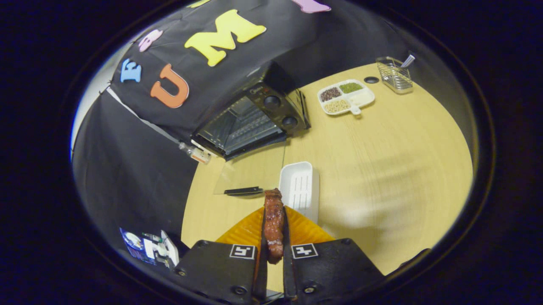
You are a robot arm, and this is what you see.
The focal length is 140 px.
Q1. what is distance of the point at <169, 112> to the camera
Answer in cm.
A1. 66.0 cm

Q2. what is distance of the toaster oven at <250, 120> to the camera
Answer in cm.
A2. 51.2 cm

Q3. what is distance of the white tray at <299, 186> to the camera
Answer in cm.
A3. 27.7 cm

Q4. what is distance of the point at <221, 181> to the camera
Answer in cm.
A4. 49.1 cm

